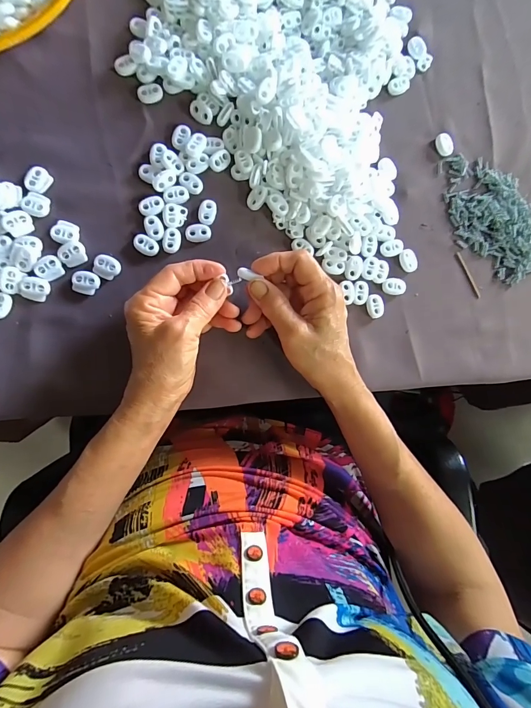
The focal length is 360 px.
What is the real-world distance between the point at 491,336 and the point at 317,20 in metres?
0.35

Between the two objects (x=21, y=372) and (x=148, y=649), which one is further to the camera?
(x=21, y=372)

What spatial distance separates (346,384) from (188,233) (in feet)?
0.63

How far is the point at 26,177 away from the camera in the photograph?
305 mm

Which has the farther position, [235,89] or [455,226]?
[455,226]

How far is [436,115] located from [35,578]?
53.9 centimetres

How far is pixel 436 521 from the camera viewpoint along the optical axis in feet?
0.96

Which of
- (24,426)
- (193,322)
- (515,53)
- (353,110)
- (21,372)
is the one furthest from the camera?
(24,426)

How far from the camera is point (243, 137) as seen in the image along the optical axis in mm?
328

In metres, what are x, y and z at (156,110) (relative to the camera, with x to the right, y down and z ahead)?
(-0.100, -0.224, 0.329)

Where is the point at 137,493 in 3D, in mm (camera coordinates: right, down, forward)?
(-107, 117, 300)

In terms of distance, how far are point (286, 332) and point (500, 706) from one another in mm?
259

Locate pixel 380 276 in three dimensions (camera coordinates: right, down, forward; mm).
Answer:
(110, -74, 341)

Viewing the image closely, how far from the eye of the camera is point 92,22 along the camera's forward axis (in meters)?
0.33

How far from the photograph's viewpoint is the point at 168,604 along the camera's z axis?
204mm

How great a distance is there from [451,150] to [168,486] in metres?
0.42

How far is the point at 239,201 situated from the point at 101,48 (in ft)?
0.61

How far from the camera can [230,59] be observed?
31.7 centimetres

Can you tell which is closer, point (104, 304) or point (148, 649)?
point (148, 649)

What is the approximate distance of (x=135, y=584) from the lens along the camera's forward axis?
23.0 centimetres

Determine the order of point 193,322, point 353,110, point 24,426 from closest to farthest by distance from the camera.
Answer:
point 193,322, point 353,110, point 24,426

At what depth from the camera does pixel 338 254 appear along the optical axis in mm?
334

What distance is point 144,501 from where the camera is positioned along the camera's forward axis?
289 millimetres
